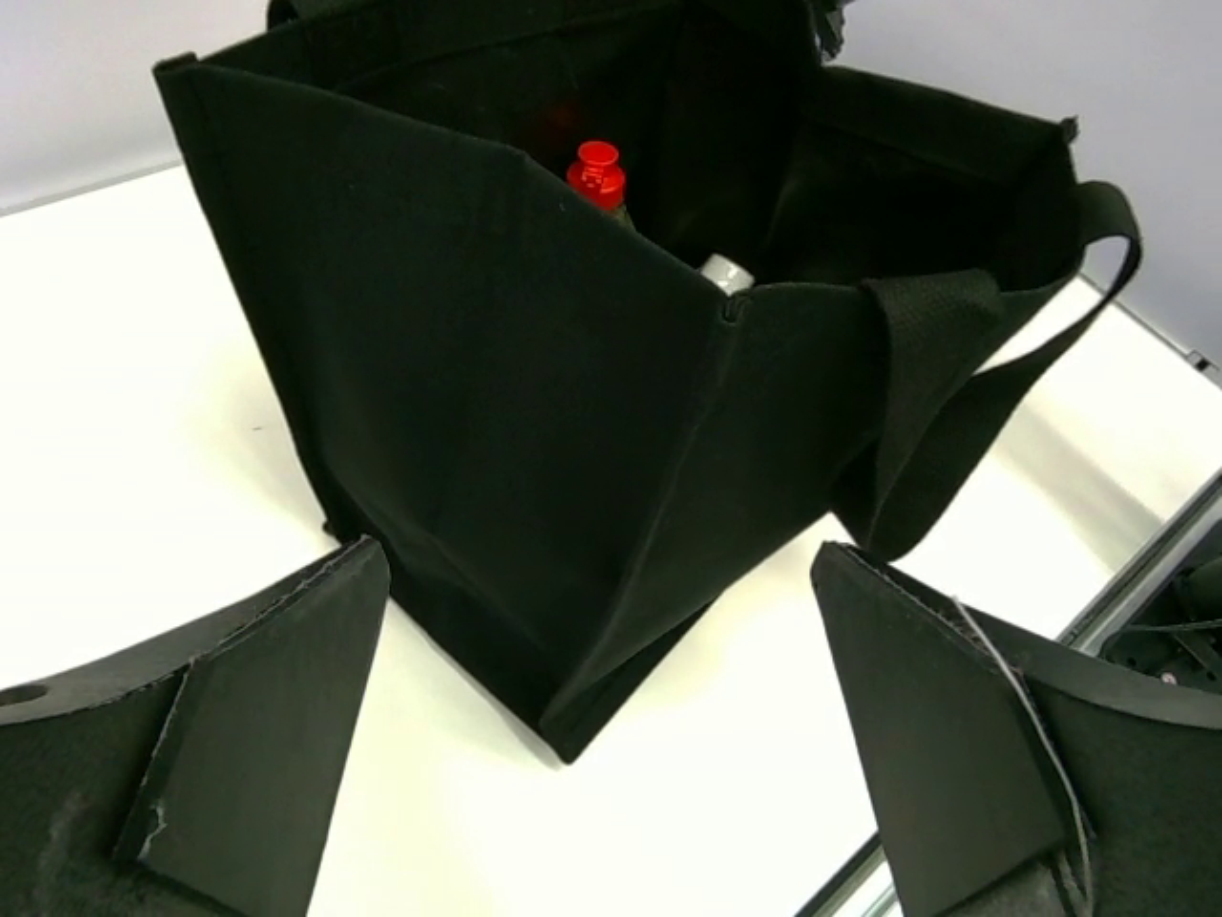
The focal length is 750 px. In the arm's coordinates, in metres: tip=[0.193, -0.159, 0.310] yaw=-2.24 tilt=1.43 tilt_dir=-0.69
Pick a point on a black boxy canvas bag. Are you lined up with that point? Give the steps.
Black boxy canvas bag: at (575, 438)
Going straight down, the gripper lands at: (528, 790)
Offset right in the image ≈ 0.000 m
Offset up in the image ≈ 0.076 m
Image right, in the arm's axes = (cos(yaw), sin(yaw)) = (cos(-2.24), sin(-2.24)) = (-0.620, -0.784)
Image up, in the arm's axes = (-sin(yaw), cos(yaw)) = (0.784, -0.620)
Move = offset right · image right + offset up · image up = 0.000 · (-0.620, -0.784) + 0.076 · (0.784, -0.620) = (0.060, -0.047) m
Goal = tip + move = (0.193, -0.159) + (0.060, -0.047) = (0.253, -0.206) m
Length of the move = √(0.060² + (-0.047)²) = 0.076 m
Lined up (within 0.02 m)? 0.076 ≥ 0.02, so no
